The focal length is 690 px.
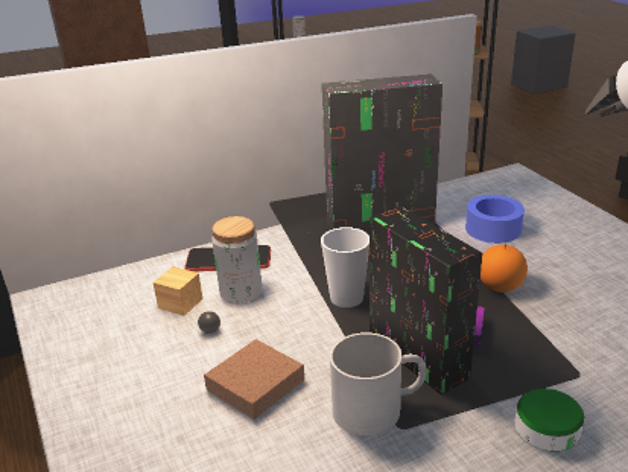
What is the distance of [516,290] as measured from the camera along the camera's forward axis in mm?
1146

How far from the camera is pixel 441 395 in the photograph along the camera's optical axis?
93.6 centimetres

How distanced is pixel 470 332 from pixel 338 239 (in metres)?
0.302

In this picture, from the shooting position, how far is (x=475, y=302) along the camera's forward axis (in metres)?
0.890

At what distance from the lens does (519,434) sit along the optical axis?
0.859 meters

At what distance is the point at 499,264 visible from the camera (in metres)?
1.099

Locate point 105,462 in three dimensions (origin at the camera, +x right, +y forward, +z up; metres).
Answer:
(-0.256, 0.873, -0.279)

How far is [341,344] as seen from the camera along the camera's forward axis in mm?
901

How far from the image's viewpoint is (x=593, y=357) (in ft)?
3.237

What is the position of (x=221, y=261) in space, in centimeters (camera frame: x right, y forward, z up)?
(-14.5, 111.1, -4.0)

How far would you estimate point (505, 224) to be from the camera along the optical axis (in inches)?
49.64

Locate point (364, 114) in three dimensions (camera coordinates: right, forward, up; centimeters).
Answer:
(8.7, 119.5, 20.7)

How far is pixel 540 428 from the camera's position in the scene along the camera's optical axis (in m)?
0.826
